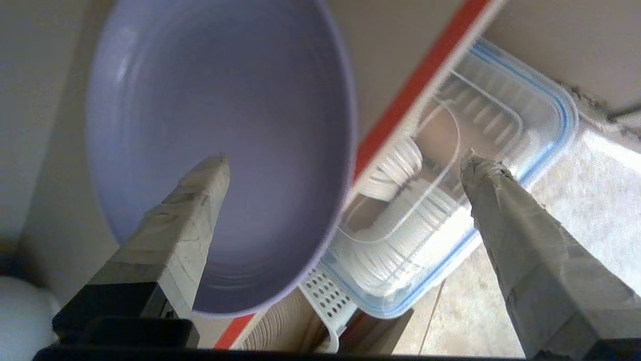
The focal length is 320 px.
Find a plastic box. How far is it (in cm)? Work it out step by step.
Position in the image: (499, 112)
Edges: (347, 290), (539, 74)
Apparent size = sqrt((539 - 347)^2 + (290 - 74)^2) = 289 px
Actual size: about 29.9 cm
Distance = focal length * actual size / apparent size = 320 * 29.9 / 289 = 33.1 cm
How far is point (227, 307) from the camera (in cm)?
17.2
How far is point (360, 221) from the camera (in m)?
0.398
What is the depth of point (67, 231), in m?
0.304
